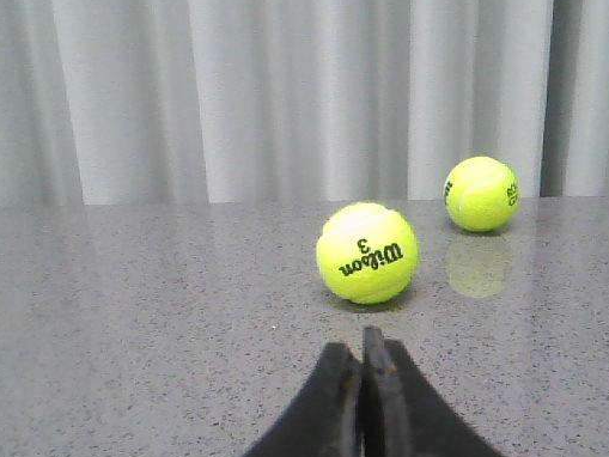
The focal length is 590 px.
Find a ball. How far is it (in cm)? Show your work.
Pixel: (367, 243)
Edge pixels: (320, 236), (413, 270)
Span in the image = sqrt((413 - 320)^2 + (270 - 236)^2) = 99 px
Actual span: about 6.3 cm
Depth = focal length * actual span / span in the image = 590 * 6.3 / 99 = 37.5 cm
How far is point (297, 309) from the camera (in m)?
0.387
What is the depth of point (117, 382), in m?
0.309
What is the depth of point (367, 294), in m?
0.370
